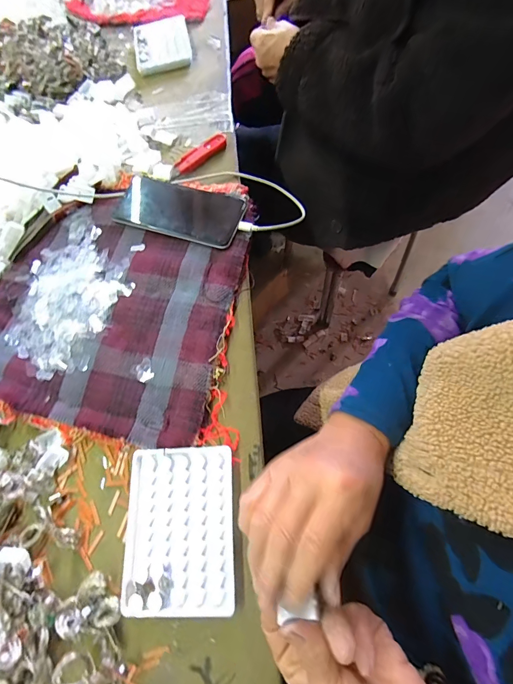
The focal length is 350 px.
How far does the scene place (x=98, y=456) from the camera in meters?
0.343

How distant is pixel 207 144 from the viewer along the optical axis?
0.500m

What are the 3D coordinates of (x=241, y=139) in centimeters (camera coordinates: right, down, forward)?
(-3.1, -39.1, 69.0)

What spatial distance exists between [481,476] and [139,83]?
2.388ft

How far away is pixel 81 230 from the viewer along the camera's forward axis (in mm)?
446

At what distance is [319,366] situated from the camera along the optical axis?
1.153m

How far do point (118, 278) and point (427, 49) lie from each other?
0.437 m

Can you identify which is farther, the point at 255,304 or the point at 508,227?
the point at 508,227

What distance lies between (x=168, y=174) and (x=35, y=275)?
8.72 inches

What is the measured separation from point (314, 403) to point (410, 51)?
0.438 metres

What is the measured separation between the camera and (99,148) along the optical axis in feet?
1.621

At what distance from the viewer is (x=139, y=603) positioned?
11.02 inches

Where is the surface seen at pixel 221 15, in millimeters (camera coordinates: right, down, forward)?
(-68, -609, 670)

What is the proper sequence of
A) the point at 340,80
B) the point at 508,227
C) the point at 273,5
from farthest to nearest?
1. the point at 508,227
2. the point at 273,5
3. the point at 340,80

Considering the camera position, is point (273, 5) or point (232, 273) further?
point (273, 5)

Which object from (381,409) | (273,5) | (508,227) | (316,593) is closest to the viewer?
(316,593)

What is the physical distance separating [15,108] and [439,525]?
78.5cm

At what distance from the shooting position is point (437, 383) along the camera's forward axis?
0.875 feet

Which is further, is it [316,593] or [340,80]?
[340,80]

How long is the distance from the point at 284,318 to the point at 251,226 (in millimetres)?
842

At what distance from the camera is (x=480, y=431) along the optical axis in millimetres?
236

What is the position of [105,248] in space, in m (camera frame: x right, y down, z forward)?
(-0.187, -0.114, 0.430)

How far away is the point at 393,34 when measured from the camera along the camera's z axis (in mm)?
457
